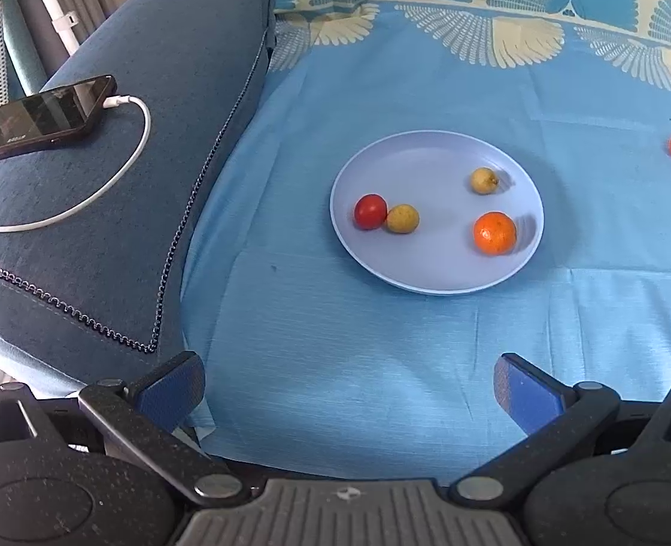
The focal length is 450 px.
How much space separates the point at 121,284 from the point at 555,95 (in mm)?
525

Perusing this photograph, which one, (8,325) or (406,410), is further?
(406,410)

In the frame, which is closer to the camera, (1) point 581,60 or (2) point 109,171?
(2) point 109,171

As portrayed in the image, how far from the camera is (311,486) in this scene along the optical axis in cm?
6.3

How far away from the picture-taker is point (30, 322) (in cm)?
23.1

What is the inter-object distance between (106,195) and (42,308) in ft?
0.32

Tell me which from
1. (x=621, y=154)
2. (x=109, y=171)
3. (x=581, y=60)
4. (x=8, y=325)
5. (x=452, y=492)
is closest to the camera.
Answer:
(x=452, y=492)

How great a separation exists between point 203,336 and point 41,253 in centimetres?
15.7

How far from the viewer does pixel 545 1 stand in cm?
55.0

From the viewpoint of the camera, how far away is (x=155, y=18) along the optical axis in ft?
1.32

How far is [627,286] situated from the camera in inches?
13.29

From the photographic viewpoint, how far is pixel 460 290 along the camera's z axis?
0.33 meters

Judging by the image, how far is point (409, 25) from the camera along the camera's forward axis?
558 mm

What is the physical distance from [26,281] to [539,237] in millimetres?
390

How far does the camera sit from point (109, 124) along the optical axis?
304 mm

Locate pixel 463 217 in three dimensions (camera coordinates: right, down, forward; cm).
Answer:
(11.7, -5.0, 39.6)

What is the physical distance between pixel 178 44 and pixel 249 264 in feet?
0.79

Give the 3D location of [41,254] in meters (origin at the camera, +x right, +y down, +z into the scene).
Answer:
(-0.195, -0.010, 0.248)

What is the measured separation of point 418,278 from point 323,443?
0.503 ft

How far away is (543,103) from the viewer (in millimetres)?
476

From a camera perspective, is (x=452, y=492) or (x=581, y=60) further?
(x=581, y=60)

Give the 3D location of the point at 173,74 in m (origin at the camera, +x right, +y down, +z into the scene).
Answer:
(-0.157, -0.188, 0.378)

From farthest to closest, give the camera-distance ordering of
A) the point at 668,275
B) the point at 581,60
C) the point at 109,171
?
1. the point at 581,60
2. the point at 668,275
3. the point at 109,171
